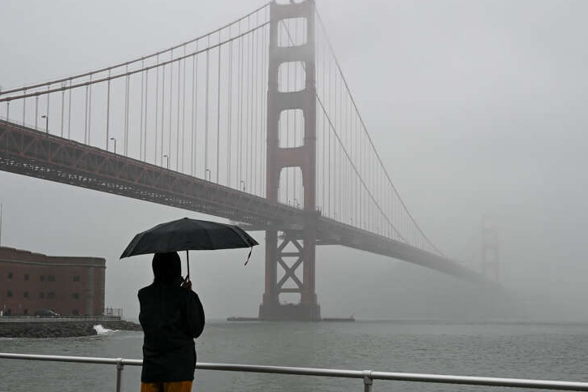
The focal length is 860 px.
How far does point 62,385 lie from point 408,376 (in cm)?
1922

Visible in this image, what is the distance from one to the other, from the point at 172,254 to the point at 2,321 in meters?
48.2

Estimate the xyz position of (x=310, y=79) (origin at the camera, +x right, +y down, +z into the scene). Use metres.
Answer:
(1.47, -10.10, 75.49)

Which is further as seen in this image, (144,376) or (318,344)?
(318,344)

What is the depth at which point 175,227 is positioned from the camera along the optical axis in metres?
4.39

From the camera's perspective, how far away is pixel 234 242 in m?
4.46

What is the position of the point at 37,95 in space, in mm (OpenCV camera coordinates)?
(-17374, -6800, 60079)

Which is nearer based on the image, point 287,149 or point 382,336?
point 382,336

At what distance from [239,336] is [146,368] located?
158 feet

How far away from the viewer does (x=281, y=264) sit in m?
71.6

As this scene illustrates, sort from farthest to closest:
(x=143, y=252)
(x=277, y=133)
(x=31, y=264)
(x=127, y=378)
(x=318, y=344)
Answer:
(x=277, y=133), (x=31, y=264), (x=318, y=344), (x=127, y=378), (x=143, y=252)

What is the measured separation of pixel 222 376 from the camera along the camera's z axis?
934 inches

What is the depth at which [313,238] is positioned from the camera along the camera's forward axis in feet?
222

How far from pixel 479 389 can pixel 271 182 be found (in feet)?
167

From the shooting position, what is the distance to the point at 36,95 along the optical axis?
59.9 m

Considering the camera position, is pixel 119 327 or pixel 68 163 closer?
pixel 68 163

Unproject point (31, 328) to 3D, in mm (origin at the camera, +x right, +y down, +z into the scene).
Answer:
(-14922, 7546, 49563)

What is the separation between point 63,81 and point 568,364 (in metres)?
42.2

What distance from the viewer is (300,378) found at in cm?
2406

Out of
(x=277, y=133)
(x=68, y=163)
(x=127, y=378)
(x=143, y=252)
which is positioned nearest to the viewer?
(x=143, y=252)

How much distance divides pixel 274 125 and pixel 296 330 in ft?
69.8

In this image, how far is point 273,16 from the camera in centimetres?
7949

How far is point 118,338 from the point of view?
51.8 m
